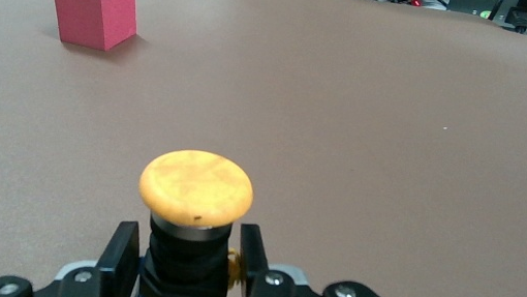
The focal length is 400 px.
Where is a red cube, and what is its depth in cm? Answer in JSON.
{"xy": [95, 10], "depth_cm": 39.0}
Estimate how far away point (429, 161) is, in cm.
28.0
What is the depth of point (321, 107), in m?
0.338
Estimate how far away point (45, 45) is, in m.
0.419
